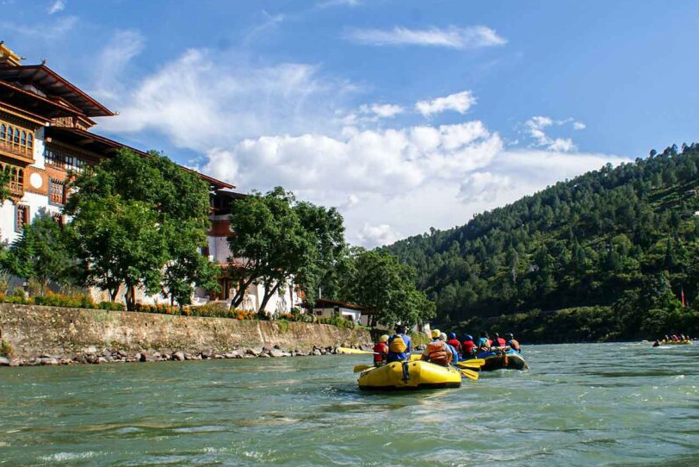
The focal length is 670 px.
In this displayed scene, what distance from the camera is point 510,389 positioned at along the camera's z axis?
15.9m

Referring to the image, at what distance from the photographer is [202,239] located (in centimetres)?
4033

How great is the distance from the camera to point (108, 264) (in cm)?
3277

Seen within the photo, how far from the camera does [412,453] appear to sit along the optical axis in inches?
315

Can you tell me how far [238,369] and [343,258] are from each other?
82.8 ft

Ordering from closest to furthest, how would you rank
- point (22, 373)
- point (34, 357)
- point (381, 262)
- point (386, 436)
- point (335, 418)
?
point (386, 436)
point (335, 418)
point (22, 373)
point (34, 357)
point (381, 262)

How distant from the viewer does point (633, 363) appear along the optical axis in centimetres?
2743

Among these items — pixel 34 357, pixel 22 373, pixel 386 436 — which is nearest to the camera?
pixel 386 436

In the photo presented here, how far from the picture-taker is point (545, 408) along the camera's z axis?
11.9 metres

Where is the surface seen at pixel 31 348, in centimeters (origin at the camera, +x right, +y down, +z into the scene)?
(-1253, 453, 2641)

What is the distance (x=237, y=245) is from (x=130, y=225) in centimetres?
1262

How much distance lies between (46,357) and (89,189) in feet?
44.3

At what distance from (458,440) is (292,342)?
39687 mm

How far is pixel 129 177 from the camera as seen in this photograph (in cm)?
3891

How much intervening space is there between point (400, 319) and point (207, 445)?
219 ft

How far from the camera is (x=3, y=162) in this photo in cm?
3462

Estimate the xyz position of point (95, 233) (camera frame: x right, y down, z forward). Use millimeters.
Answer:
(-12157, -15, 32158)

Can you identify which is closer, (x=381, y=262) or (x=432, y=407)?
(x=432, y=407)

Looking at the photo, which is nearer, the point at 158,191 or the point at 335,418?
the point at 335,418

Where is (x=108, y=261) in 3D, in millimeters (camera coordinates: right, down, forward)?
(-11838, 1377, 32864)

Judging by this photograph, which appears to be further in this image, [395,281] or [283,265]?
[395,281]

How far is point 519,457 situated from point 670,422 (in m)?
3.83

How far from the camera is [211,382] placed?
18535 mm
